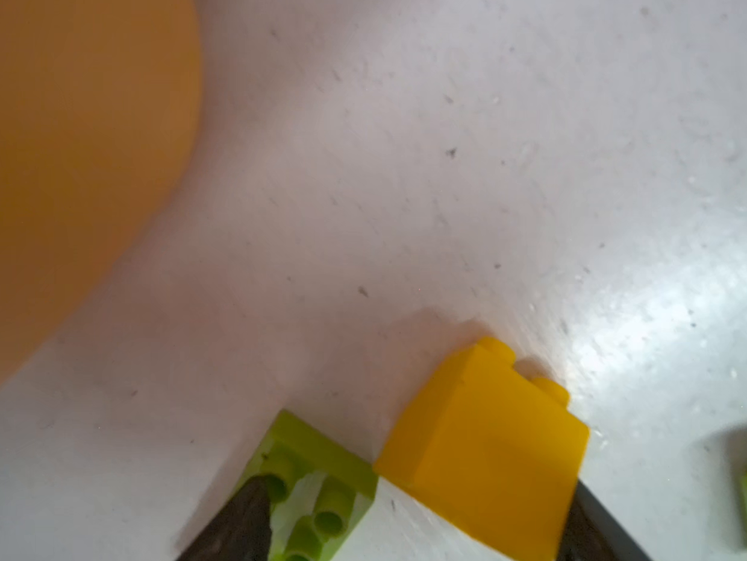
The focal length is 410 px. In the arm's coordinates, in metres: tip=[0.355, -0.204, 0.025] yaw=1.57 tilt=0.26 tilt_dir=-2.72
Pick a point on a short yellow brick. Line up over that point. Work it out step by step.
Short yellow brick: pixel (486, 462)
Going straight down, the gripper lands at: (407, 460)
Offset right in the picture ≈ 0.018 m
Offset up in the picture ≈ 0.019 m
Picture right, in the arm's axes = (cos(yaw), sin(yaw)) = (cos(1.57), sin(1.57)) = (0.001, 1.000)
Picture up, in the arm's axes = (-sin(yaw), cos(yaw)) = (-1.000, 0.001)
Move = offset right × picture right + offset up × picture up = 0.018 × (0.001, 1.000) + 0.019 × (-1.000, 0.001) = (-0.019, 0.018) m
Target = tip + move = (0.355, -0.204) + (-0.019, 0.018) = (0.336, -0.186) m
Distance to move = √((-0.019)² + 0.018²) = 0.026 m
Already lined up (within 0.02 m)? 0.026 ≥ 0.02, so no
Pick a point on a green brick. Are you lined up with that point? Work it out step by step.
Green brick: pixel (305, 506)
Going straight down, the gripper lands at: (407, 460)
Offset right in the picture ≈ -0.025 m
Offset up in the picture ≈ -0.007 m
Picture right, in the arm's axes = (cos(yaw), sin(yaw)) = (cos(1.57), sin(1.57)) = (0.001, 1.000)
Picture up, in the arm's axes = (-sin(yaw), cos(yaw)) = (-1.000, 0.001)
Move = offset right × picture right + offset up × picture up = -0.025 × (0.001, 1.000) + (-0.007) × (-1.000, 0.001) = (0.007, -0.025) m
Target = tip + move = (0.355, -0.204) + (0.007, -0.025) = (0.362, -0.229) m
Distance to move = √(0.007² + (-0.025)²) = 0.026 m
Lined up (within 0.02 m)? 0.026 ≥ 0.02, so no
